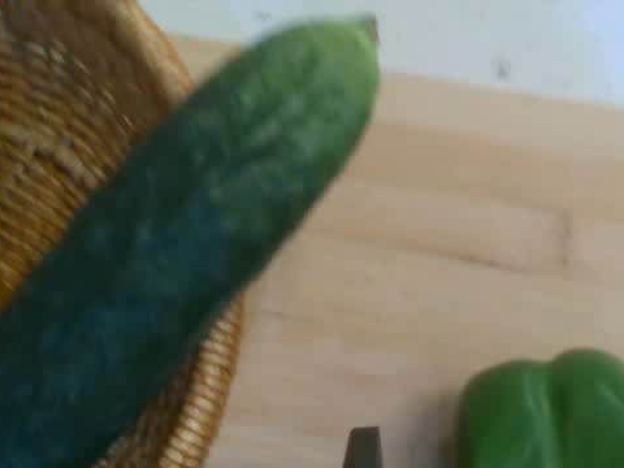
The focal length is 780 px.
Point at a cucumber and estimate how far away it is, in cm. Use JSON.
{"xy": [203, 202], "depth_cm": 16.8}
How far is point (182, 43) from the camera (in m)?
0.31
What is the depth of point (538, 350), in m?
0.28
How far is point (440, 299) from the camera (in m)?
0.28
